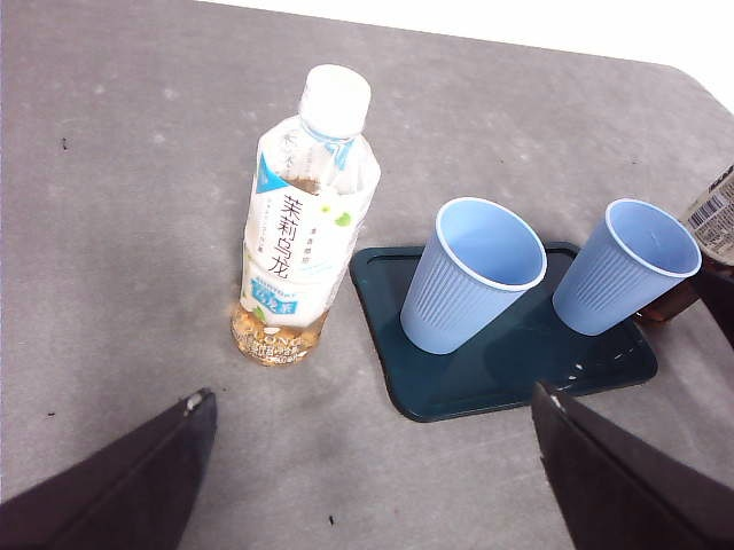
If the robot visits the blue cup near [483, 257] first and then the bottle near [317, 174], which way does it travel between them, right or left?
Answer:
left
To slide the bottle near [317, 174] until it touches the blue cup, which way, right or left, must the bottle near [317, 174] be pushed as seen in the image?
Answer:
right
Is it false that the blue cup is closer to the camera than the bottle near [317, 174]?
Answer:
yes
